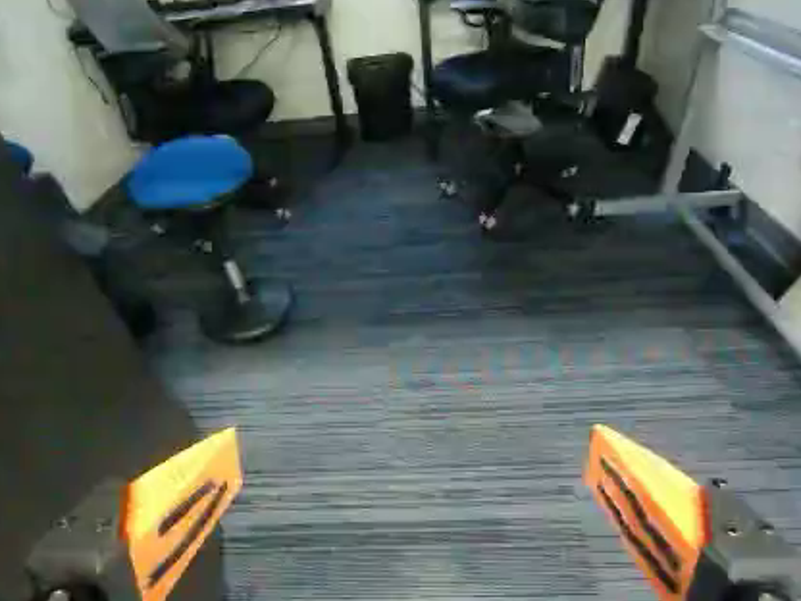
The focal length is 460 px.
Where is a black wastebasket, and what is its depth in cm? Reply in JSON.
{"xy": [378, 76], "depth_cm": 250.6}
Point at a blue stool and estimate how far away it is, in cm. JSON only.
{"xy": [185, 182], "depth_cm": 114.6}
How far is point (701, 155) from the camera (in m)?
1.991
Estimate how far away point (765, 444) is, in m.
1.068
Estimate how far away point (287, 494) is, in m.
1.094
